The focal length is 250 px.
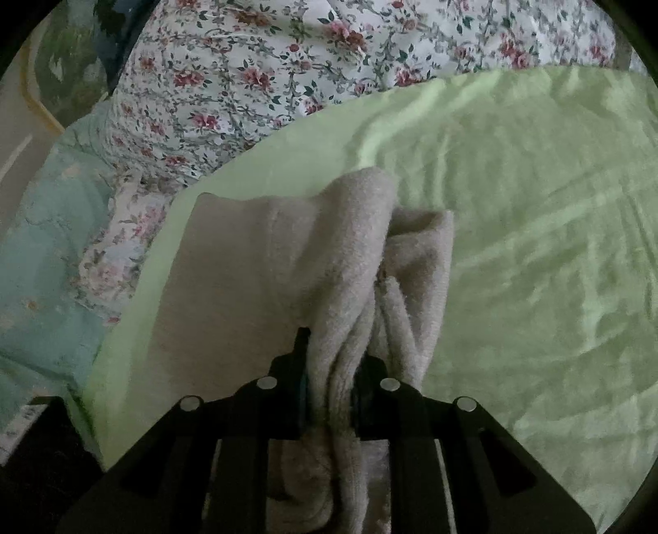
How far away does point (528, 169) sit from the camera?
12.3cm

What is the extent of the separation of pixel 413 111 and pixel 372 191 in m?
0.15

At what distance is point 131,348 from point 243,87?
51.3 cm

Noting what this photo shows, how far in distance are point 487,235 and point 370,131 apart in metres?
0.17

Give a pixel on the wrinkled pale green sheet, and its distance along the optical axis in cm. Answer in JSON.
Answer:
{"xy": [514, 247], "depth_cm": 11.8}

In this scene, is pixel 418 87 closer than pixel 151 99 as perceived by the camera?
Yes

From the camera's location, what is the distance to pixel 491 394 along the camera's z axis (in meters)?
0.10

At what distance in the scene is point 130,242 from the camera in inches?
20.42

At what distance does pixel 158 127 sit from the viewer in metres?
0.36

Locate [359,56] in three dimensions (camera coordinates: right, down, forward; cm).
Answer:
(4.1, -25.8, 22.0)

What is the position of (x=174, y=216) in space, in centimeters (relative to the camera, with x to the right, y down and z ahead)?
(-33.2, -12.4, 48.6)

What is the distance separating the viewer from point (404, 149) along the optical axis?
0.664 feet

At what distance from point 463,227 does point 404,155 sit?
9.3 cm

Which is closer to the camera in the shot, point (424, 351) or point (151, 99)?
point (424, 351)

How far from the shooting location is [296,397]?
7.6 centimetres

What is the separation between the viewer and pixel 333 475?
0.08 m

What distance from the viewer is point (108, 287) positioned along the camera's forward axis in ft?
1.67
